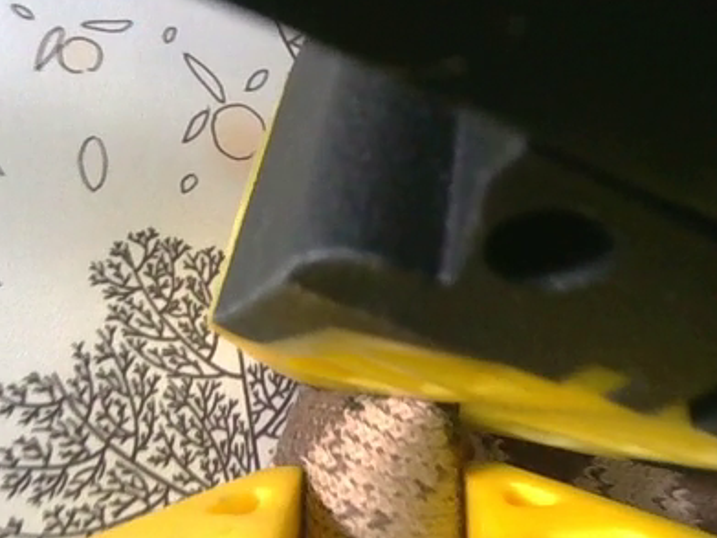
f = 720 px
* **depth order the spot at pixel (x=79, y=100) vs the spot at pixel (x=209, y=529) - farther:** spot at pixel (x=79, y=100)
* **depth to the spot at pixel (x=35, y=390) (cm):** 10
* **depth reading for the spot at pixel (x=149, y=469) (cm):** 10
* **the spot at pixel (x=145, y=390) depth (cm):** 10
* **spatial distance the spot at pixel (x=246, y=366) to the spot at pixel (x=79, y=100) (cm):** 5
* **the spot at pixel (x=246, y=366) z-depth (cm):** 11
